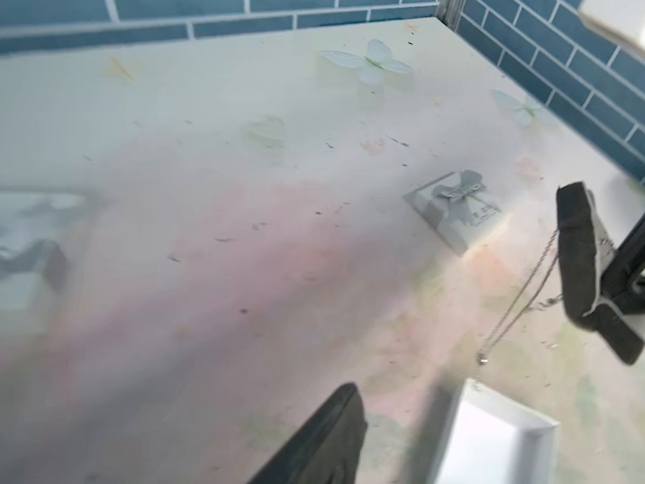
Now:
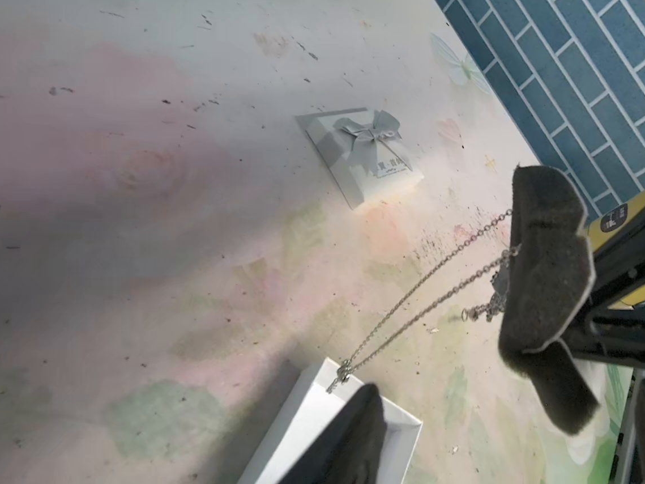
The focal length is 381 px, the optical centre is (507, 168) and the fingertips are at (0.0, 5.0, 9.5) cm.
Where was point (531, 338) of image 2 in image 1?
[587, 301]
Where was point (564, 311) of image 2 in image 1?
[592, 281]
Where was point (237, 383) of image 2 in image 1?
[408, 410]
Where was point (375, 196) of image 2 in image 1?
[477, 242]
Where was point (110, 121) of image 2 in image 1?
[290, 237]
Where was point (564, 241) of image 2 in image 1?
[580, 236]
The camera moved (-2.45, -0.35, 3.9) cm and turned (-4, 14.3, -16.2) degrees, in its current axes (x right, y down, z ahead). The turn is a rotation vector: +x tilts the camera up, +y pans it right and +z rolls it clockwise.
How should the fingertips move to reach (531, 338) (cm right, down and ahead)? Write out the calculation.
Match in image 1: (587, 301)
Lens distortion: small
Without the rotation = (587, 301) rotated by (4, -14.3, 16.2) degrees = (456, 274)
Disparity in x = 456 − 531 = -75 px
Pixels from centre = 456 − 507 = -51 px
Depth = (focal length × move right − pixels from centre × move ahead) / disparity = (381 × (-2.45) − (-51) × 3.9) / (-75) = (-933.45 − (-198.9)) / (-75) = -734.55 / (-75) = 9.8 cm
Right of the camera ≈ 0.6 cm
Down from the camera ≈ 4.1 cm
Offset = (right, down, depth) − fingertips = (0.6, 4.1, 9.8) − (0.0, 5.0, 9.5) = (0.6, -0.9, 0.3) cm
Is that point where the fingertips would close? maybe
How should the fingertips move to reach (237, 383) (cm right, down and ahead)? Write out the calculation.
Match in image 1: (408, 410)
Lens distortion: small, but non-square pixels can throw off triangulation
Estimated depth ≈ 20.2 cm
Right of the camera ≈ -14.3 cm
Down from the camera ≈ 10.6 cm
Offset = (right, down, depth) − fingertips = (-14.3, 10.6, 20.2) − (0.0, 5.0, 9.5) = (-14.3, 5.6, 10.7) cm
Is that point where the fingertips would close? no
